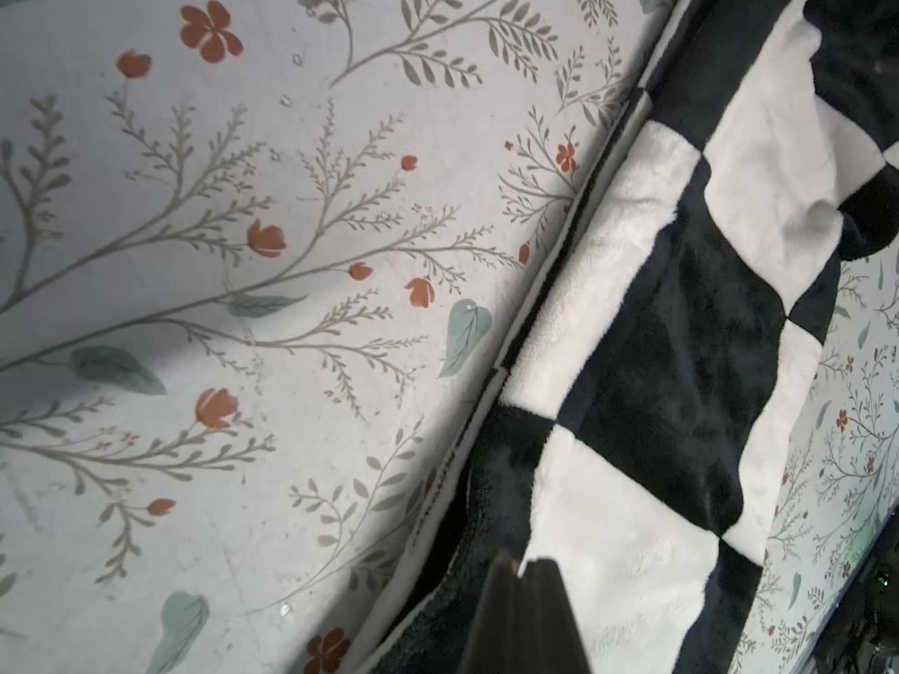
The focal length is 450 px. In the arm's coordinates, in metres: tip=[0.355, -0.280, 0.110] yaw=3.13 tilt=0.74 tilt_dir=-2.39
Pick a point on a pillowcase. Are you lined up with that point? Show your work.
Pillowcase: pixel (677, 344)
Where the gripper would land if it went straight down: (382, 472)
Gap right in the image ≈ 0.144 m
Gap up in the image ≈ 0.044 m
Image right, in the arm's axes = (cos(yaw), sin(yaw)) = (cos(3.13), sin(3.13)) = (-1.000, 0.012)
Image up, in the arm's axes = (-sin(yaw), cos(yaw)) = (-0.012, -1.000)
Move = gap right × image right + gap up × image up = 0.144 × (-1.000, 0.012) + 0.044 × (-0.012, -1.000) = (-0.145, -0.042) m
New position = tip + move = (0.355, -0.280) + (-0.145, -0.042) = (0.210, -0.322) m
Distance to move = √((-0.145)² + (-0.042)²) = 0.151 m
Lined up (within 0.02 m)? 0.151 ≥ 0.02, so no
